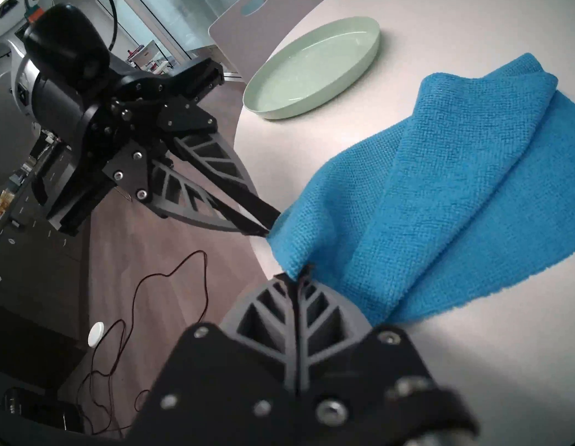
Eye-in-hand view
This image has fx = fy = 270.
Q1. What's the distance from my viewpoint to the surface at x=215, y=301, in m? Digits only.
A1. 1.27

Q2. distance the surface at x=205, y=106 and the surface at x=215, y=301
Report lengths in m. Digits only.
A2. 2.43

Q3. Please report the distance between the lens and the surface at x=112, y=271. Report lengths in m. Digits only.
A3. 1.99

